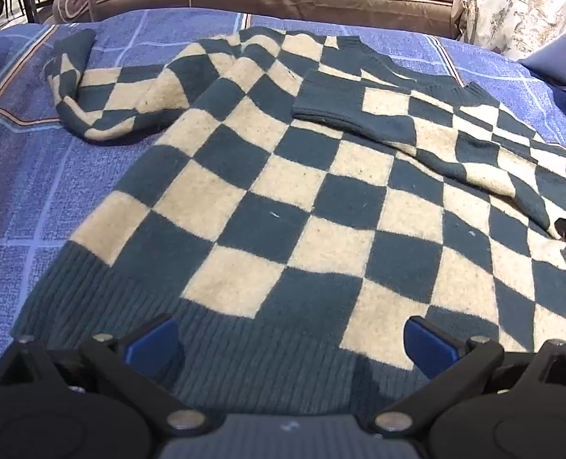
Question: Looking at this photo, is the surface at column 208, row 79 farther from the camera than the surface at column 116, row 285?
Answer: Yes.

Question: How far into the scene is the surface at column 157, row 261, counting from the camera, in centimetres?
Answer: 22.3cm.

Question: Tell me how far it is between the surface at column 208, row 79 and the surface at column 378, row 320. I need it in centimetres.
Answer: 28.5cm.

Question: Quick check: how far is the surface at column 539, row 187 from the surface at column 195, row 129, in centimetres?
Answer: 35.4cm.

Question: What distance separates the surface at column 539, row 187 from the camera, in centimetres?
Answer: 31.2cm.

Question: What's the range from the camera to the surface at column 72, row 183, in centimetres?
Answer: 27.7cm.

Question: Looking at this photo, what's the depth of the surface at column 195, row 129, in centimetres?
Answer: 27.6cm.

